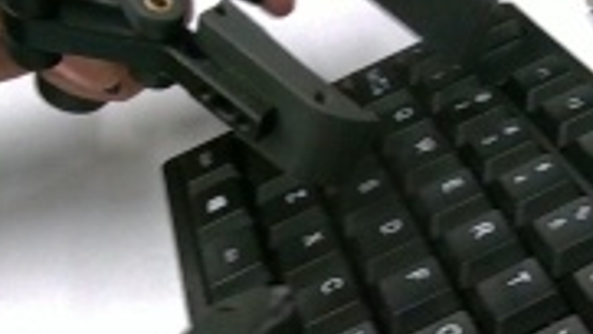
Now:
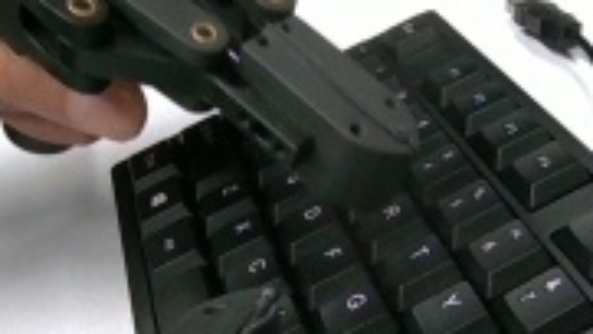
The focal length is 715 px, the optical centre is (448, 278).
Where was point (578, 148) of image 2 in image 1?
out of view
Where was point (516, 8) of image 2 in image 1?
out of view
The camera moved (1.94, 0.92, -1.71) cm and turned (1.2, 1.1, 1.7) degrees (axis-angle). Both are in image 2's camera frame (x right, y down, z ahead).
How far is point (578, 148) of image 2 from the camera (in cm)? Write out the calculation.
In image 1: out of view, so can't triangulate
Depth ≈ 18.9 cm
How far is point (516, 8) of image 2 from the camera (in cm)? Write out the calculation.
In image 1: out of view, so can't triangulate
Depth ≈ 26.9 cm
